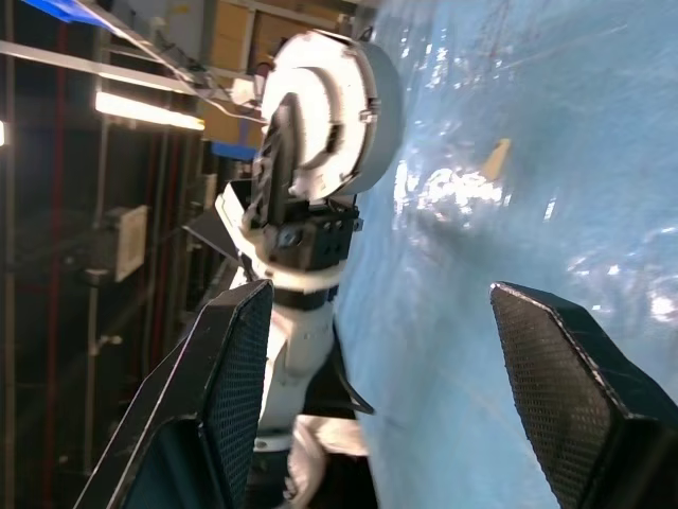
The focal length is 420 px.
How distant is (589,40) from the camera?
17.1 cm

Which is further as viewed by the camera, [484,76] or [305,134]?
[484,76]

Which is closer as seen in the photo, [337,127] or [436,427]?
[337,127]

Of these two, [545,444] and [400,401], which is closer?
[545,444]

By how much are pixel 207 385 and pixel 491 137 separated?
8.96 inches

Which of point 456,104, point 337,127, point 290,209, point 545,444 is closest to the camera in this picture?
point 545,444

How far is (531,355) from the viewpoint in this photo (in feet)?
0.271

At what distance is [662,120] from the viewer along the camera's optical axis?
0.431ft

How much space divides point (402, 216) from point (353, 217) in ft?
0.451

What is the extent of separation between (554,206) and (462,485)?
0.146 m

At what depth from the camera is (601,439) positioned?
0.061m

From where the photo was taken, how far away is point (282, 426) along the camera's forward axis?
31.1cm

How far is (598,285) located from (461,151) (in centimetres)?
15.6

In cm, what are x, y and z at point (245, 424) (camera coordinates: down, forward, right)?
(3.1, 7.6, -1.6)

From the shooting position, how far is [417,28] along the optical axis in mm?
440

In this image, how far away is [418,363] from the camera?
0.290m

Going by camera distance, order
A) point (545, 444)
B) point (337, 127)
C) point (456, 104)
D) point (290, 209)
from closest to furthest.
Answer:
point (545, 444)
point (337, 127)
point (290, 209)
point (456, 104)

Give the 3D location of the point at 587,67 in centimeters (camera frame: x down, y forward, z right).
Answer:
(-7.7, 16.8, 10.5)

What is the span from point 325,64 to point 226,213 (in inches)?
5.35

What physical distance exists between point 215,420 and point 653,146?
6.02 inches

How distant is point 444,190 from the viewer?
299 millimetres

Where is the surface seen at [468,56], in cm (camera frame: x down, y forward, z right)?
(-14.2, 29.6, 9.8)

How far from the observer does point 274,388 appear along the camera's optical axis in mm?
292
